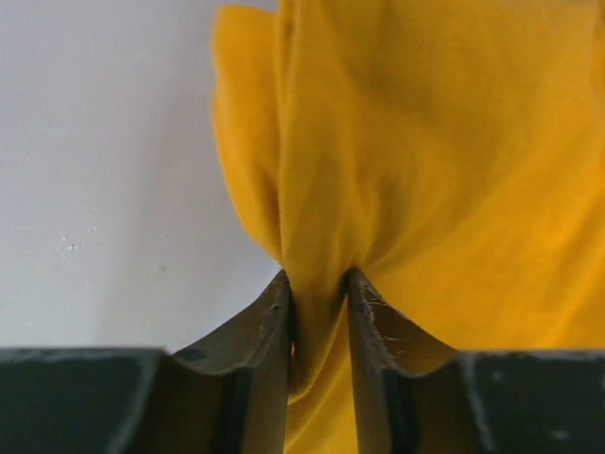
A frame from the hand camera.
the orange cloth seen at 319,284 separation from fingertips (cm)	1.8
